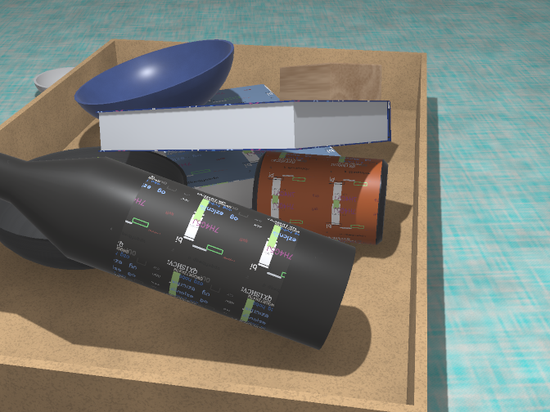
**What's farther from the viewpoint: point (415, 76) or the can at (324, 194)?**
Point (415, 76).

**Do you think the bowl at (160, 77) or the book at (247, 126) is closer to the camera?**
The book.

**From the camera's point of view, which is nearer: the bottle at (166, 236) or point (63, 262)?**
The bottle at (166, 236).

**Measured from the camera, is point (378, 237) farther than point (251, 81)? (yes/no)**
No.

**What's the distance from my viewpoint to point (120, 373)?**
Approximately 39.4 cm.

**Tell me how far into the scene point (64, 352) sits, measured from the camera.**
Approximately 51.8 cm.

**Say whether point (460, 198) is located less than 200 cm from the camera that shot this. (yes/no)**
Yes.

